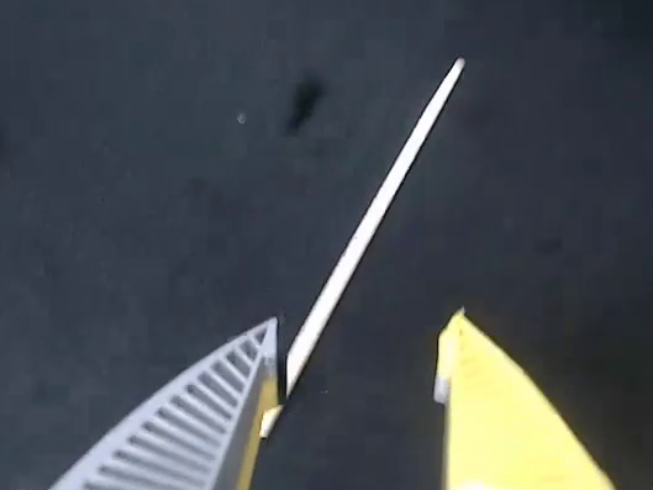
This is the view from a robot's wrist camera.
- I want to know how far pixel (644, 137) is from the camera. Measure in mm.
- 267 mm or so.
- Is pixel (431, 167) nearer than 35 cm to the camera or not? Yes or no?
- yes
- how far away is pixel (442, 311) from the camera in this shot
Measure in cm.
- About 24.8 cm.
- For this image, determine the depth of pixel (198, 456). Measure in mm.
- Looks like 87 mm.
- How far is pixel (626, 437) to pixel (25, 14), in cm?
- Around 34.6 cm, point to point.
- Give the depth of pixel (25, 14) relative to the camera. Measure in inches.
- Looks like 11.3 in.
